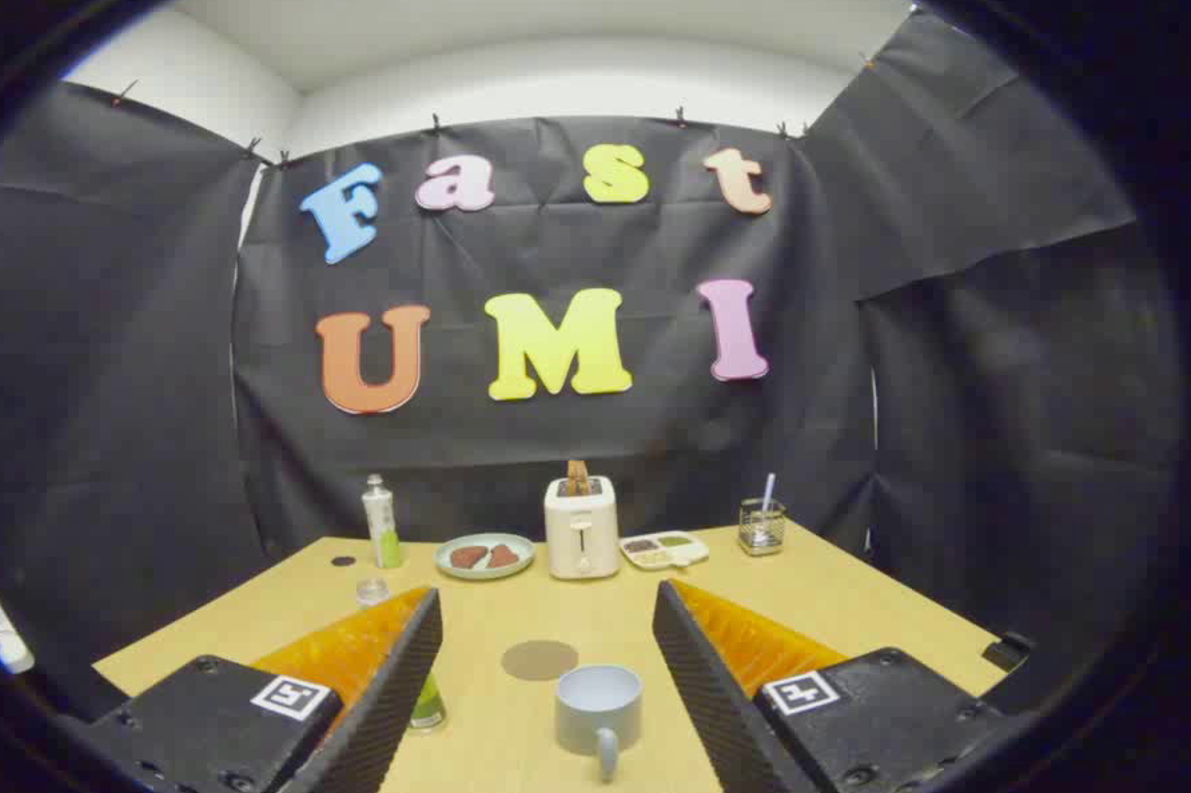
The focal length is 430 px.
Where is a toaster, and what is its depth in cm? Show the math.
Pixel: (582, 536)
Edge pixels: (547, 531), (617, 524)
Span in pixels = sqrt((617 - 547)^2 + (531 - 524)^2) = 70 px
Real span ≈ 12.0 cm
Distance from the camera = focal length * real span / span in pixels = 430 * 12.0 / 70 = 73.7 cm
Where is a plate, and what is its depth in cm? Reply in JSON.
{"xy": [488, 542], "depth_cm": 87.8}
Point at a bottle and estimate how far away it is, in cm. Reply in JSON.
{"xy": [381, 502], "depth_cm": 79.3}
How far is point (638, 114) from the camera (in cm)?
100.7
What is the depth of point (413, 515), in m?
1.018
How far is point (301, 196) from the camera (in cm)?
100.7
